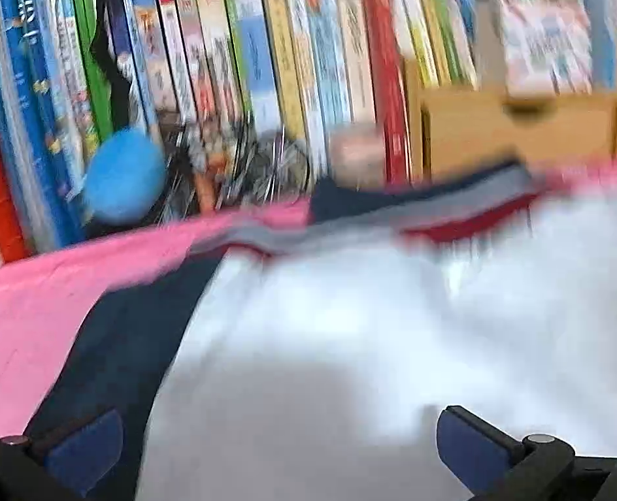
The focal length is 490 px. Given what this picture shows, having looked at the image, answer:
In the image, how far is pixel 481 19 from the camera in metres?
0.428

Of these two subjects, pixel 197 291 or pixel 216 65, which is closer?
pixel 197 291

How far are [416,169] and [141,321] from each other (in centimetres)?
30.7

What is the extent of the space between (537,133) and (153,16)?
1.209 feet

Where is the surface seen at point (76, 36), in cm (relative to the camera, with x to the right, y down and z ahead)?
(-18.5, -17.9, 34.0)

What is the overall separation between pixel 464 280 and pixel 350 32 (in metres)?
0.276

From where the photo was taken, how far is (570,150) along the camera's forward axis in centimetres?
45.0

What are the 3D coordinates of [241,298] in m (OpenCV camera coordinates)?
(-0.031, 0.023, 0.229)

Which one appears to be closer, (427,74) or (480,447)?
(480,447)

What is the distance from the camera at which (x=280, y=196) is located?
0.445m

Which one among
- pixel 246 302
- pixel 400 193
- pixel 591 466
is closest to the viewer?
pixel 591 466

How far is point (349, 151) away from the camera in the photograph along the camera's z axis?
16.63 inches

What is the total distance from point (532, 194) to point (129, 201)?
0.965 feet

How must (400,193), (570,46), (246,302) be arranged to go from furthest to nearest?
(570,46)
(400,193)
(246,302)

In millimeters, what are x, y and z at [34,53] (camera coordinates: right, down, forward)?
(-217, -165, 329)

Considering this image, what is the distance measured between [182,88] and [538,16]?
338 millimetres

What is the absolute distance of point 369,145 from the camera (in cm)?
42.3

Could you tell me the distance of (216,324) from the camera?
0.214 meters

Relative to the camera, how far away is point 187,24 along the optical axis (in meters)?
0.382

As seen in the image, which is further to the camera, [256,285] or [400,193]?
[400,193]

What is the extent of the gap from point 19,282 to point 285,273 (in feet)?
0.842

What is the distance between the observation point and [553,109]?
0.432m

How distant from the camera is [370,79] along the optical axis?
1.414 feet
